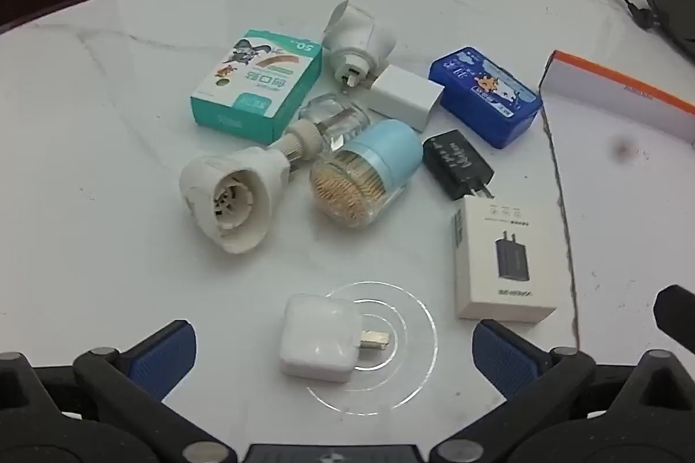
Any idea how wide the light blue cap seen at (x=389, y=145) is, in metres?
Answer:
0.040 metres.
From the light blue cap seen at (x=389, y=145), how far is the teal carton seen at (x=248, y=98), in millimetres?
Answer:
109 millimetres.
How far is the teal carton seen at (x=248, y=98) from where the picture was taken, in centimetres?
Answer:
29.6 centimetres.
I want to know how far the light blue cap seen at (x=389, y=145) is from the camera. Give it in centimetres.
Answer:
26.4 centimetres.
